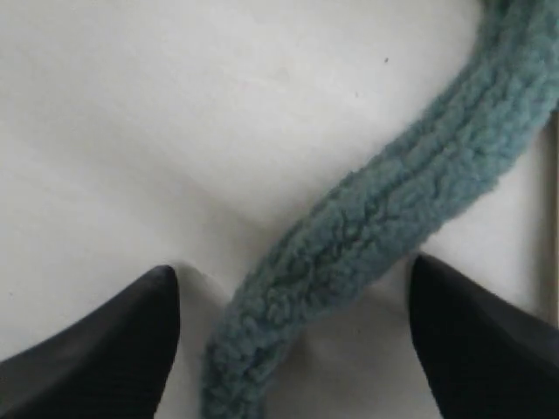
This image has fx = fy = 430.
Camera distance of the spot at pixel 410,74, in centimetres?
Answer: 12.3 centimetres
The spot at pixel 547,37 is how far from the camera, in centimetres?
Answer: 10.4 centimetres
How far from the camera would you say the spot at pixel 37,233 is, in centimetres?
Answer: 13.6 centimetres
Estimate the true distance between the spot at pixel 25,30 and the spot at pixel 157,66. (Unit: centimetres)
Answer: 4.3 centimetres
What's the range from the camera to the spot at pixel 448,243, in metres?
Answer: 0.124 metres
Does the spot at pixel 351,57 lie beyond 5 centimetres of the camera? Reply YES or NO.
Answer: YES
